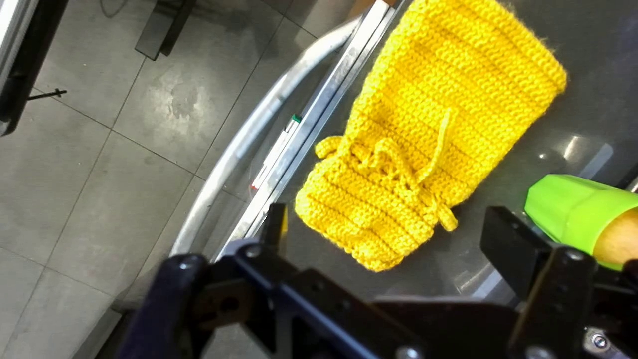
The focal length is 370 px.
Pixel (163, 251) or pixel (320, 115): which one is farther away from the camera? pixel (163, 251)
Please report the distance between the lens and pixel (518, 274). 0.134 metres
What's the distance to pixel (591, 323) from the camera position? 0.111 metres
